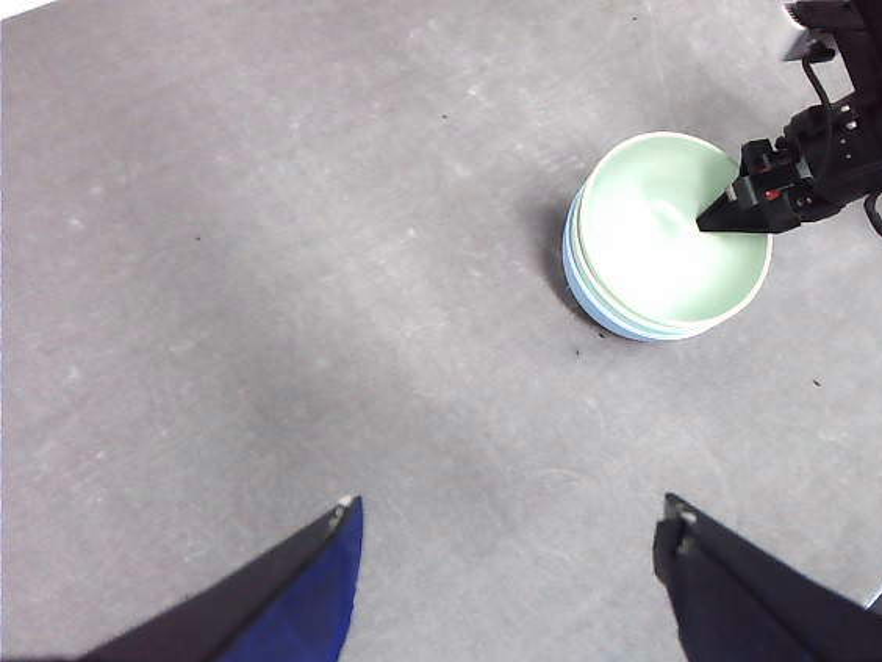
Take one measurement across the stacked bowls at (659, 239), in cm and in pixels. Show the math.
True span ≈ 14.3 cm
Edge pixels: (615, 147), (703, 331)
Span in the image = √((703 - 615)² + (331 - 147)²) = 204 px
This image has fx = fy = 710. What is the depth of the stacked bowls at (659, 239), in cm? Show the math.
Distance from the camera = focal length × true span / span in the image = 710 × 14.3 / 204 = 49.8 cm
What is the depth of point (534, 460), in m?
0.49
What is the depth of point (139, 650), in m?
0.08
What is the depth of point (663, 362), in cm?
53.7
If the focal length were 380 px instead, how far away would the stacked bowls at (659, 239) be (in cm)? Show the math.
Distance from the camera = focal length × true span / span in the image = 380 × 14.3 / 204 = 26.6 cm
